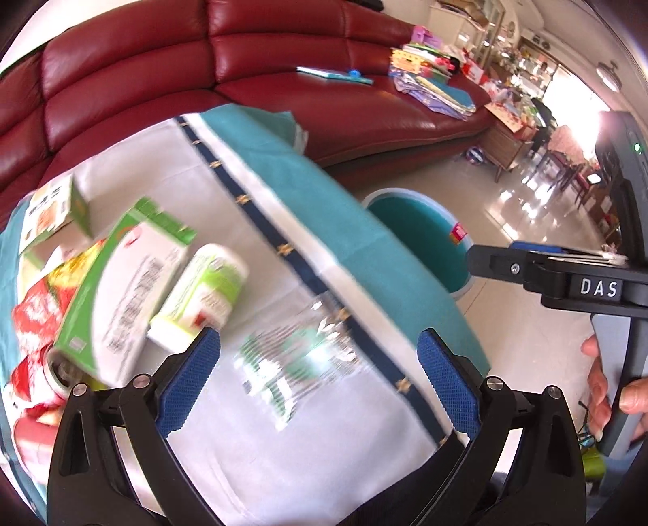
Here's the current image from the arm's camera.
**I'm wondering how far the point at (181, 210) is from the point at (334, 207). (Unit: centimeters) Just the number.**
19.2

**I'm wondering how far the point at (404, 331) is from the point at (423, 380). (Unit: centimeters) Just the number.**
5.5

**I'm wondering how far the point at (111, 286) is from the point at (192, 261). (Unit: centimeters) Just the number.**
7.8

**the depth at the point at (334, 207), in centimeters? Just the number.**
30.5

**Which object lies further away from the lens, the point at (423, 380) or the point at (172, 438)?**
point at (423, 380)

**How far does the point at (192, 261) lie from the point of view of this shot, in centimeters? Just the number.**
18.8

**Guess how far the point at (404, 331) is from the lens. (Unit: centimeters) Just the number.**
23.3

